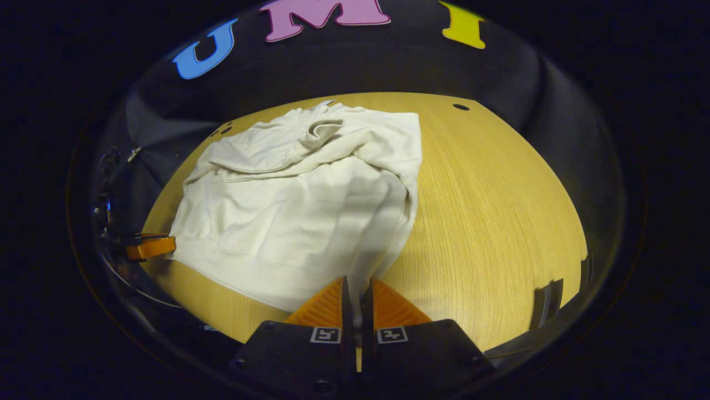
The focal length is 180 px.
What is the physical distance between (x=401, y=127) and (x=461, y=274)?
0.31 m

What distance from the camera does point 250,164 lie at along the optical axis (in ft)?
0.98

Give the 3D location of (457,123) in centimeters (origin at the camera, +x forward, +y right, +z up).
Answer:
(35.7, 26.1, 23.6)

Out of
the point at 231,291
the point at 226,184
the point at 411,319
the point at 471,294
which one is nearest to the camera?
the point at 411,319

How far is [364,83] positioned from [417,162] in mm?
497

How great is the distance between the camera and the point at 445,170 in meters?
0.25

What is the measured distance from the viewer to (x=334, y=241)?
0.629 ft

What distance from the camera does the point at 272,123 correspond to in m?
0.42

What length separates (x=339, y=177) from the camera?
10.41 inches

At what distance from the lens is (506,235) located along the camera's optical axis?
0.17 metres

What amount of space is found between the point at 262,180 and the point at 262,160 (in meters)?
0.05

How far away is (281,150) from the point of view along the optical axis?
1.029 ft

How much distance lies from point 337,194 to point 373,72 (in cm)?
54.7

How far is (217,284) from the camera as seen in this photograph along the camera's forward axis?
163mm

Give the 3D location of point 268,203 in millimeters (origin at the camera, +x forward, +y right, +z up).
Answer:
(246, -131, 1)

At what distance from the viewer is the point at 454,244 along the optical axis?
0.17 meters

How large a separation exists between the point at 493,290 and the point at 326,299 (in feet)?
0.58

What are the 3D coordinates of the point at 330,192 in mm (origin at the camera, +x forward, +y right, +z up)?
(244, -35, 19)

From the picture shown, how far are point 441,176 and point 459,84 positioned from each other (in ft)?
1.91

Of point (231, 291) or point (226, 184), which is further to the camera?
point (226, 184)

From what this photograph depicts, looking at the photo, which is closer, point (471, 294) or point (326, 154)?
point (471, 294)

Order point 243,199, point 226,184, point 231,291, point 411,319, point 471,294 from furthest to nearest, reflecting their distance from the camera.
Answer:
point 226,184 > point 243,199 > point 231,291 > point 471,294 > point 411,319

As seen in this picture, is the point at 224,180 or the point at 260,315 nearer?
the point at 260,315
